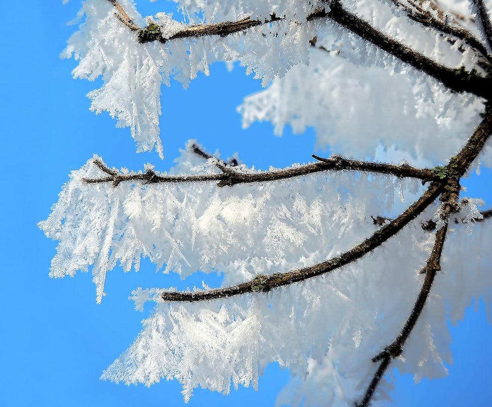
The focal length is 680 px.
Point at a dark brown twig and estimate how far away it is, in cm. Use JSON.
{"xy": [270, 174], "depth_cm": 36.7}
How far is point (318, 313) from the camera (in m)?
0.39
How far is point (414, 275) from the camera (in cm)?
40.1
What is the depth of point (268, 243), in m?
0.40
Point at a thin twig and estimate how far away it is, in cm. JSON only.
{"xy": [320, 267], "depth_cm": 36.1}
